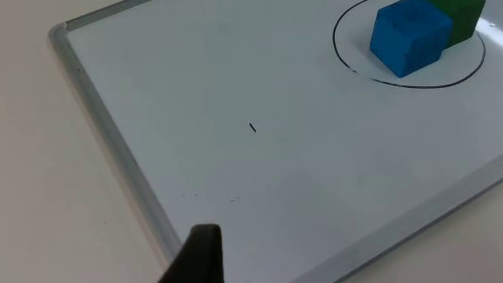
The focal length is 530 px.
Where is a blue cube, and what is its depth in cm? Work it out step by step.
Position in the image: (411, 33)
Edge pixels: (382, 8), (437, 59)
Size in the image = sqrt((437 - 382)^2 + (59 - 8)^2) = 75 px
True size: about 7.4 cm
Distance = focal length * true size / size in the image = 530 * 7.4 / 75 = 52.3 cm
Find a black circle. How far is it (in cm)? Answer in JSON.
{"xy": [380, 81], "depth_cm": 51.5}
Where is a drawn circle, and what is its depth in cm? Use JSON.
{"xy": [461, 61], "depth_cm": 52.6}
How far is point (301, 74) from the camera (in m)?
0.53
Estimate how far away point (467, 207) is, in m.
0.42
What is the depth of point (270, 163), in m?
0.46
